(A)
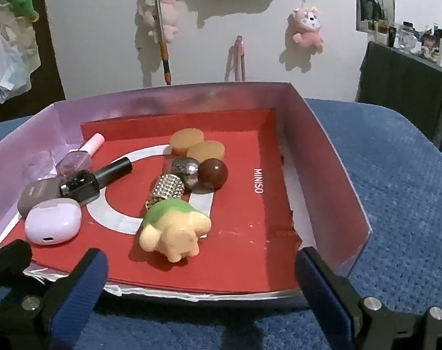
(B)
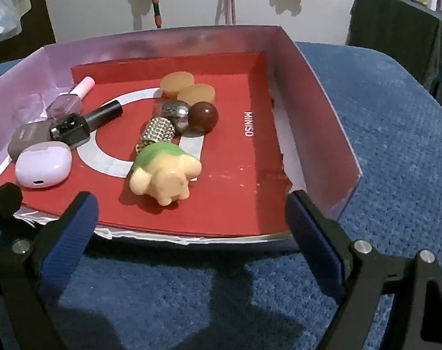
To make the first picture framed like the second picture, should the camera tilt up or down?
down
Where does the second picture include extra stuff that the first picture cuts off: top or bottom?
bottom
